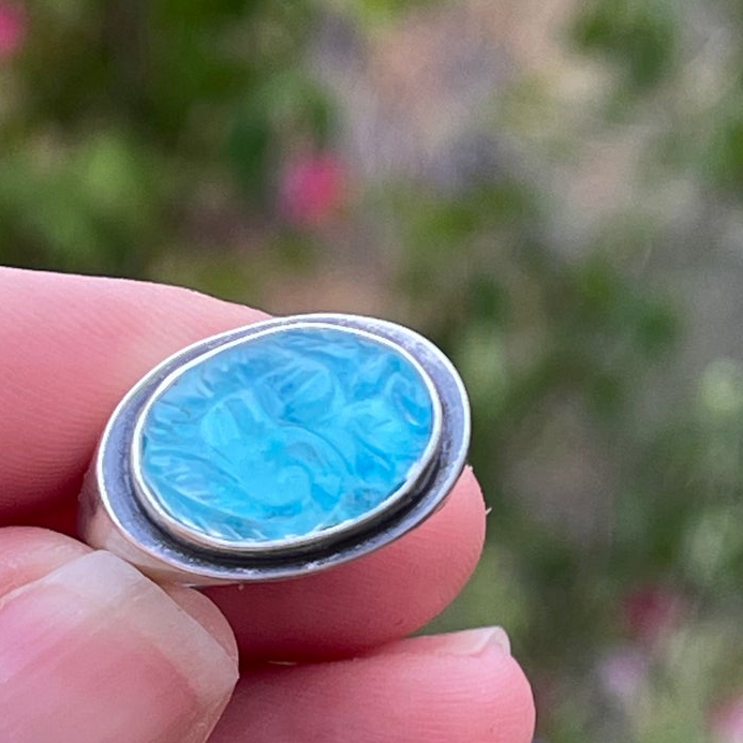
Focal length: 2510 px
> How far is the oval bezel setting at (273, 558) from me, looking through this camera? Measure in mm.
119 mm.
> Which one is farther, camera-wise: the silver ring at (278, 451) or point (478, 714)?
Point (478, 714).
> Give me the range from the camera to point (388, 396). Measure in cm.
12.5 cm.
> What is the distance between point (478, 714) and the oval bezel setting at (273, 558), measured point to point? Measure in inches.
1.2 in.
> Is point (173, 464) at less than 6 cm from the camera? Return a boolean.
False
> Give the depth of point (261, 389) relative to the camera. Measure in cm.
12.7 cm.
